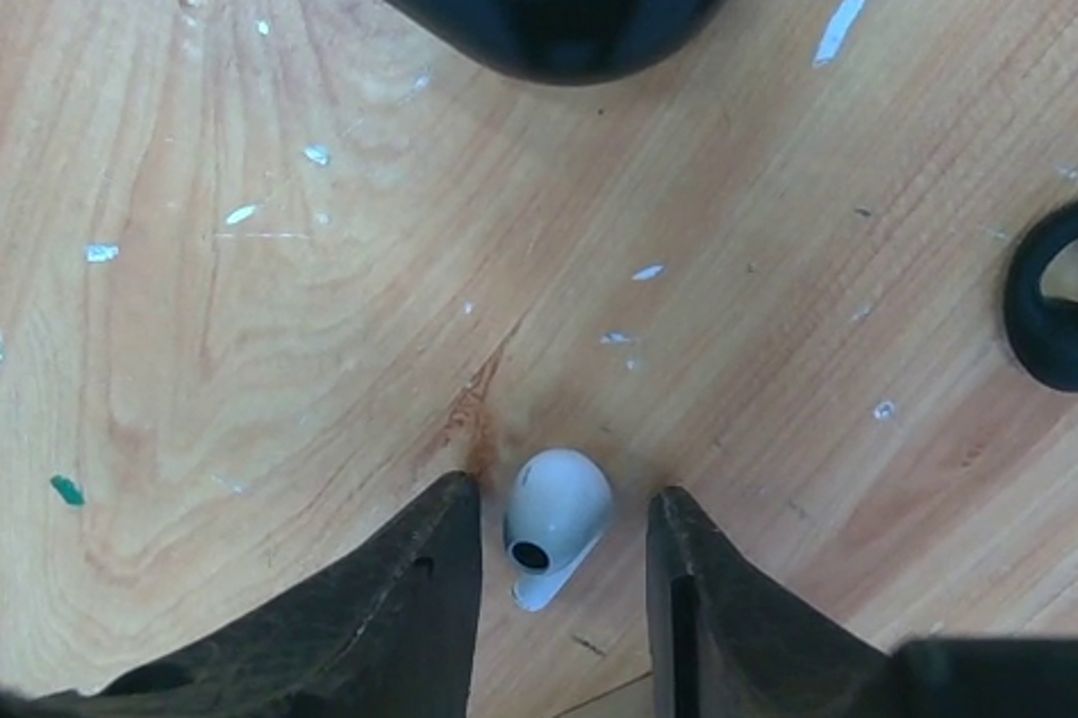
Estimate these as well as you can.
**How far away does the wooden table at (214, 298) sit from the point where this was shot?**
Roughly 0.135 metres from the viewpoint.

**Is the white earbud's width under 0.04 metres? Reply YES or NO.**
YES.

